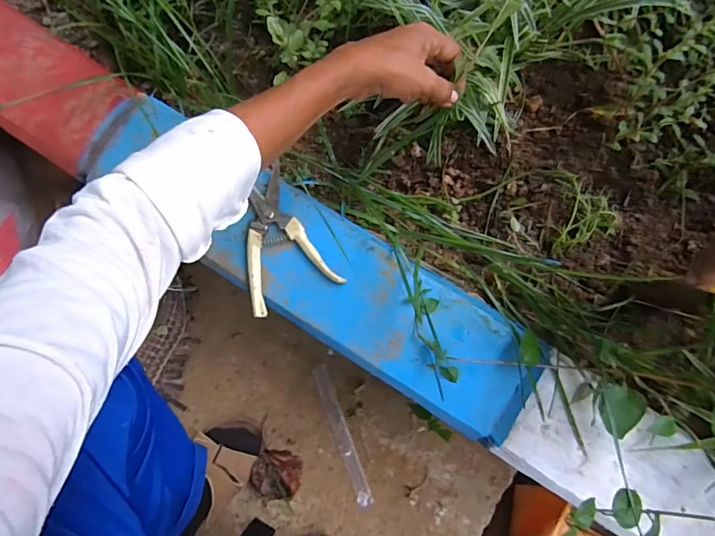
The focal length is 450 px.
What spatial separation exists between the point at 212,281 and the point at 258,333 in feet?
0.410

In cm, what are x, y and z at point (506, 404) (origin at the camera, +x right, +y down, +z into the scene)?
(16.6, 15.2, 49.7)

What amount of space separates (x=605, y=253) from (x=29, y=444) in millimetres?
632

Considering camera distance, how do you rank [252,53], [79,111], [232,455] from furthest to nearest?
[232,455] → [252,53] → [79,111]

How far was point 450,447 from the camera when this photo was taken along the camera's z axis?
2.303 ft

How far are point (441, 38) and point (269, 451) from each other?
24.41 inches

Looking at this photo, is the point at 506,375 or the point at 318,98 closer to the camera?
the point at 318,98

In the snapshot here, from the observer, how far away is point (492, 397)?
502mm

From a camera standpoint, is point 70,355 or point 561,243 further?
point 561,243

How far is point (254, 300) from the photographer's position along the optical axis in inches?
20.12

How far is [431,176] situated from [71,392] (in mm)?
497

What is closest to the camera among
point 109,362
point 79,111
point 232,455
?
point 109,362

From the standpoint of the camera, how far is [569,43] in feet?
2.044

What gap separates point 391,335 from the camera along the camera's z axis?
0.509 metres

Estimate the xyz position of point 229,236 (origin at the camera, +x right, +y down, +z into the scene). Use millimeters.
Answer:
(-154, -38, 540)

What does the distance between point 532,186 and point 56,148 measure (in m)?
0.614

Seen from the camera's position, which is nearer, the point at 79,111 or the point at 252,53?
the point at 79,111

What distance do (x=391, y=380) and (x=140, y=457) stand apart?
0.888ft

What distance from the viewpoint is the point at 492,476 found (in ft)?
2.268

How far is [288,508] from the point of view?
0.703 metres

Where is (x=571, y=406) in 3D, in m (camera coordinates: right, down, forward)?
(0.234, 0.151, 0.490)

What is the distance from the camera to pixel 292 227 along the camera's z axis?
0.520 metres

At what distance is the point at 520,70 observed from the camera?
627 millimetres
